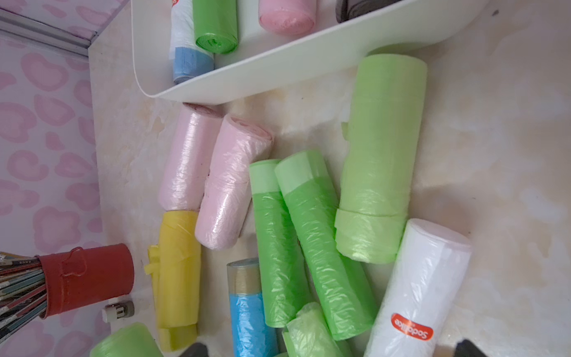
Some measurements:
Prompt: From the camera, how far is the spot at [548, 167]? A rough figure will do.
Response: 0.15 metres

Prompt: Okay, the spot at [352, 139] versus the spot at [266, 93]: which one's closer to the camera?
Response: the spot at [352, 139]

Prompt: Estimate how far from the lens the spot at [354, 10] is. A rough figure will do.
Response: 0.20 metres

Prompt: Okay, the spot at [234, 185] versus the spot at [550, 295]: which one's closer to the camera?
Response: the spot at [550, 295]

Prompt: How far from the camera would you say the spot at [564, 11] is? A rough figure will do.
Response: 0.15 metres

